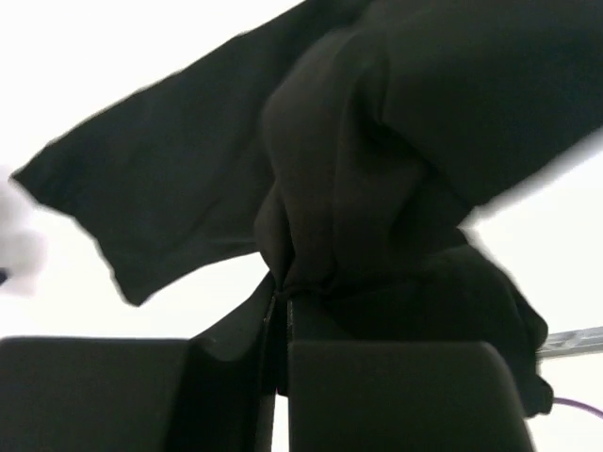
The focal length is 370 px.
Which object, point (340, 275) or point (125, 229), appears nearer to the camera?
point (340, 275)

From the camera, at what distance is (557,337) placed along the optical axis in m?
0.430

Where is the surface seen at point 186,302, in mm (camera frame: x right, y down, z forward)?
(-140, 86, 445)

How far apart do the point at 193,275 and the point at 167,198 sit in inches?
6.41

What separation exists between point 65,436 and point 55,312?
53.3cm

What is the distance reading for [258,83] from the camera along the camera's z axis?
0.245 metres

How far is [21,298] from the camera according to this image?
18.03 inches

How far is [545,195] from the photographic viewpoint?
0.357 m

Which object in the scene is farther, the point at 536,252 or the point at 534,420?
the point at 534,420

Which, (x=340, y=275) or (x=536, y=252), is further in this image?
(x=536, y=252)

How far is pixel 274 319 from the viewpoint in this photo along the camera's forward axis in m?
0.093

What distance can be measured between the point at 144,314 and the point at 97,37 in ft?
1.009

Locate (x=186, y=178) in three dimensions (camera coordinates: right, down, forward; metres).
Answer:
(-0.087, -0.040, 0.276)

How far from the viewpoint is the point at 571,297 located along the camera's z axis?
405 millimetres

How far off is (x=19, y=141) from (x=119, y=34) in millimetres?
156

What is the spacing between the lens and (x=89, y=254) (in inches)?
16.63

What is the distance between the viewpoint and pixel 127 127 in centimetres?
27.3

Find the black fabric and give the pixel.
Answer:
[319,234]
